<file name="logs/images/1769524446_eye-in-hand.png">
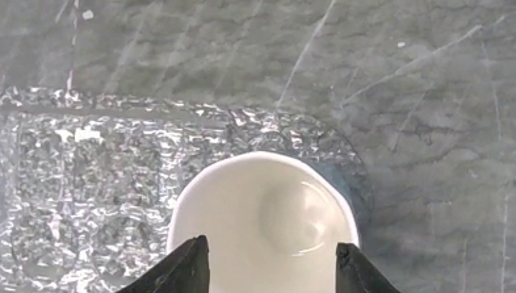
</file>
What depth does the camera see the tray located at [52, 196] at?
38.7 cm

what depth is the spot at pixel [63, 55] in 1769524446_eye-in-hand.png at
38.7 cm

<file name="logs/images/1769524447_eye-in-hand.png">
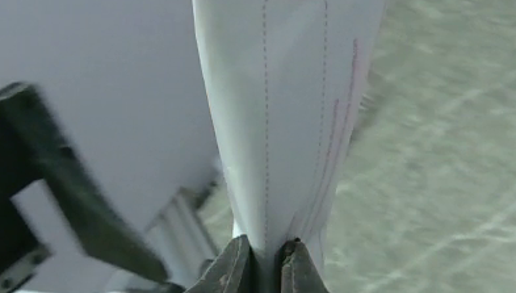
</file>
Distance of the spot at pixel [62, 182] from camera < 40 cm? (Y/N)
Y

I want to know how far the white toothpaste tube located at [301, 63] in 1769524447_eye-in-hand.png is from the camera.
13.1 cm

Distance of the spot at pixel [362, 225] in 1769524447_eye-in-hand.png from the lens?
59.7 cm

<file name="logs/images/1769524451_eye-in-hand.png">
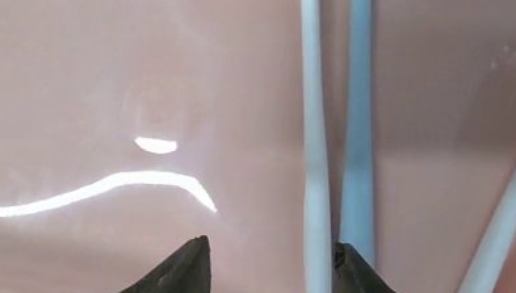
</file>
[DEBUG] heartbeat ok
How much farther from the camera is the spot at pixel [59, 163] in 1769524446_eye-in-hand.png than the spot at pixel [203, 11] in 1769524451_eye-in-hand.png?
20.6 cm

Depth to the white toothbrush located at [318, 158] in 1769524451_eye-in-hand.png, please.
18.9 cm

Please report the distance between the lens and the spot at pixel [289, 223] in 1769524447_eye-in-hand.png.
13.9 cm

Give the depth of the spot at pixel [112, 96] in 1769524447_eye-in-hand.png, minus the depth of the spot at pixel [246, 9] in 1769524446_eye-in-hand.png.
39.8 cm

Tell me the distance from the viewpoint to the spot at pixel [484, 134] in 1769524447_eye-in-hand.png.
54.5 cm

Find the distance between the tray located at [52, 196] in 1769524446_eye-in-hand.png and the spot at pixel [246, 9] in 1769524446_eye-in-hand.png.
17.7 cm

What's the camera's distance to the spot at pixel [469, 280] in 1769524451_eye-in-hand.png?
19.9 cm

